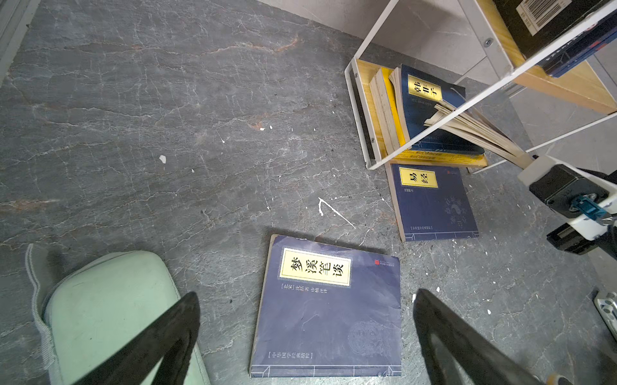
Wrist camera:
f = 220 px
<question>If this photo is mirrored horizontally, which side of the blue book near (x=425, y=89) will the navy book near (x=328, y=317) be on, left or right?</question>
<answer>right</answer>
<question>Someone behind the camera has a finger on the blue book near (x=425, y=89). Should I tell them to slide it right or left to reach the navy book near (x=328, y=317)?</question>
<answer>left</answer>
